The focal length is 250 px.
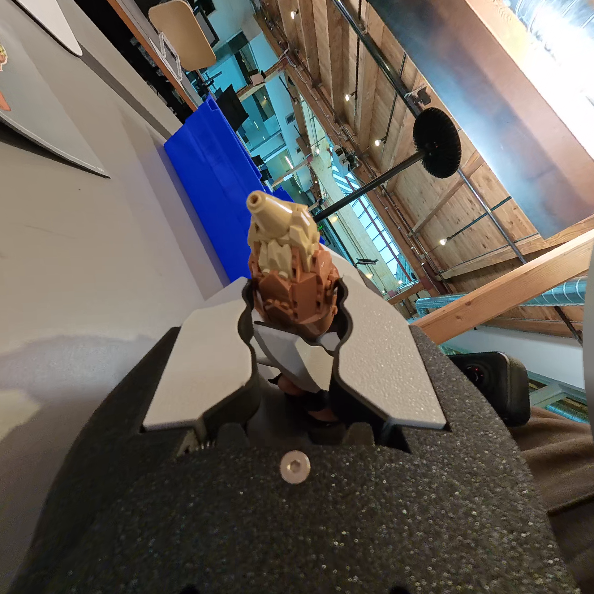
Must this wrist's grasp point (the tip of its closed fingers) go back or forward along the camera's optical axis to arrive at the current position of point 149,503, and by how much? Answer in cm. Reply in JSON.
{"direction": "back", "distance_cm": 9.9}

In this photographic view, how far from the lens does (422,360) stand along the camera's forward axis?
78 mm

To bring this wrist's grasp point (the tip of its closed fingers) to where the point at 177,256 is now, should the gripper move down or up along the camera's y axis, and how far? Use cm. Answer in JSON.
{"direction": "up", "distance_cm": 3.0}

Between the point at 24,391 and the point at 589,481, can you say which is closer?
the point at 24,391

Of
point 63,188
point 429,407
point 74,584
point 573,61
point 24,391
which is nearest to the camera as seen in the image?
point 74,584

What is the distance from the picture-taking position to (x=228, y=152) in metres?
0.34

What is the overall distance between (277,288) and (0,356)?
10.7 centimetres

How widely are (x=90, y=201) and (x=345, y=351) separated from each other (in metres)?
0.21

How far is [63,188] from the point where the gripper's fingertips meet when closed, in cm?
16.2

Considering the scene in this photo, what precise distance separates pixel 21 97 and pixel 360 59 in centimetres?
558.0

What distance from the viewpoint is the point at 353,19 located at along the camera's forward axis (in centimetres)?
340.6

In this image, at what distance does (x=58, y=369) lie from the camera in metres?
0.11

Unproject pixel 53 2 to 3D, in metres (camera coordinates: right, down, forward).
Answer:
(-0.279, -0.339, 0.286)

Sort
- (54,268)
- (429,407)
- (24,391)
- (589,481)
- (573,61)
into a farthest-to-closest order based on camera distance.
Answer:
(573,61) → (589,481) → (54,268) → (24,391) → (429,407)

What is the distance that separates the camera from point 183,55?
1539 millimetres

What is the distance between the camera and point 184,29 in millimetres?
1399

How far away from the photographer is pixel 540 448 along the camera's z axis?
259mm

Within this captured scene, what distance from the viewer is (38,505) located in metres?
0.08

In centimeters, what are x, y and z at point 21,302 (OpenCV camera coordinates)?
(-11.8, 0.2, 10.7)

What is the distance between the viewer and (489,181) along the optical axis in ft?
10.76

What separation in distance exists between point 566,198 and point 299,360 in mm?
2582

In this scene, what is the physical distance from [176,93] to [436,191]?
4.21 m

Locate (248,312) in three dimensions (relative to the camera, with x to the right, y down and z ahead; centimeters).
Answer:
(-2.0, 0.7, 10.4)

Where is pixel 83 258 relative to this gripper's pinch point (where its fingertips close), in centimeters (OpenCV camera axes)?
(-12.5, -1.3, 0.3)

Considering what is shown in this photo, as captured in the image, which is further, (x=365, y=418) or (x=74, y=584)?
(x=365, y=418)

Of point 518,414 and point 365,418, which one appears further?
point 518,414

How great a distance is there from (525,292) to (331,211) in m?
1.31
